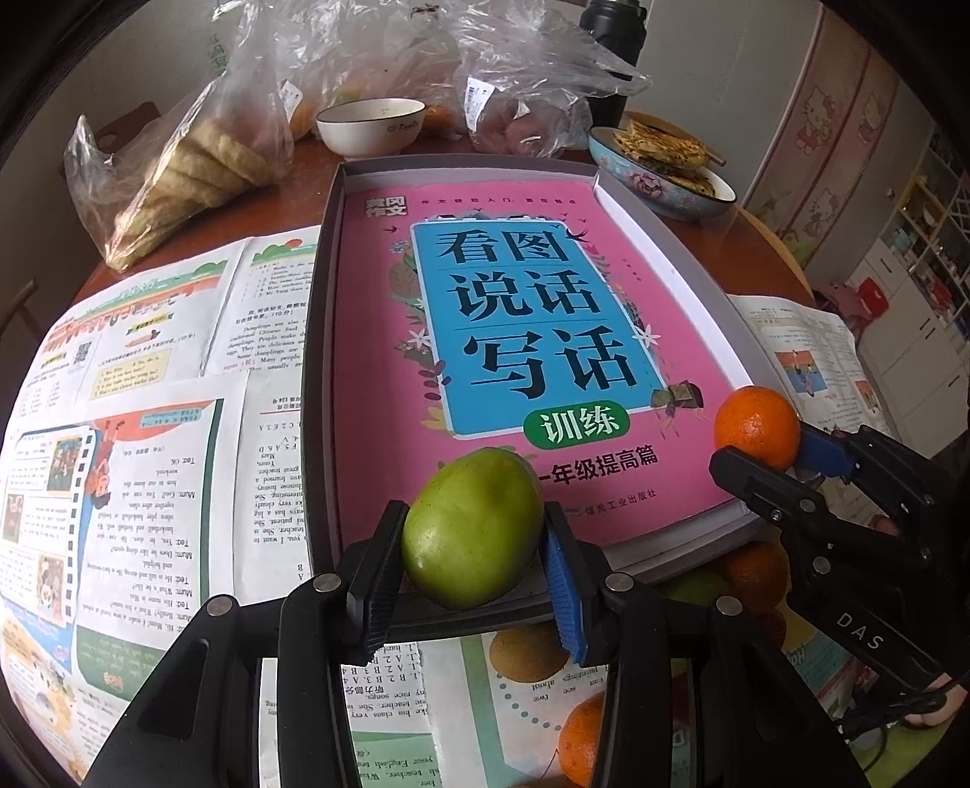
Treated as a south-up map, would the green fruit at [471, 537] lie to the north of the pink book?
A. yes
B. no
-> A. yes
In a depth map from this camera where larger values mean farther, would the pink book have a larger value than the green fruit at [471, 537]?
A. no
B. yes
-> B. yes
Dragging both straight at the camera, does the green fruit at [471, 537] reach it before the pink book?
A. no
B. yes
-> B. yes
